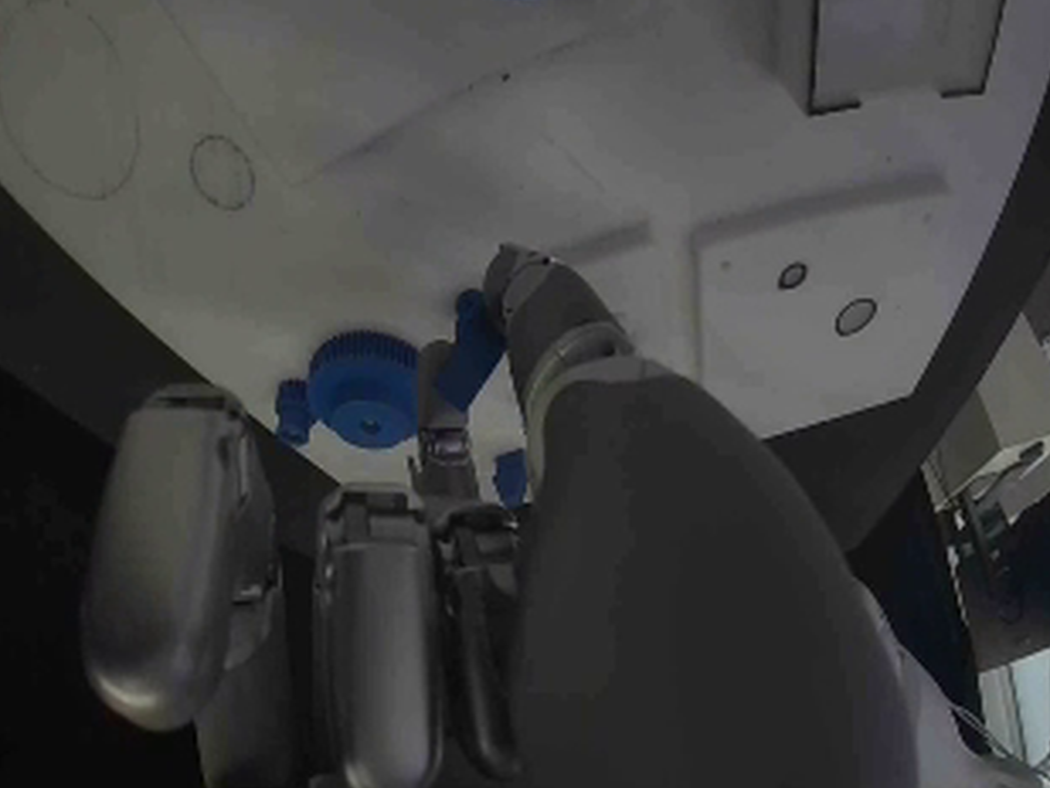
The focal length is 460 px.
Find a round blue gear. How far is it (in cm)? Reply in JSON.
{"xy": [365, 385], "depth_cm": 18.4}
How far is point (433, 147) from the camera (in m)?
0.13
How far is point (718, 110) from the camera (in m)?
0.12
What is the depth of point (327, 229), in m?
0.14
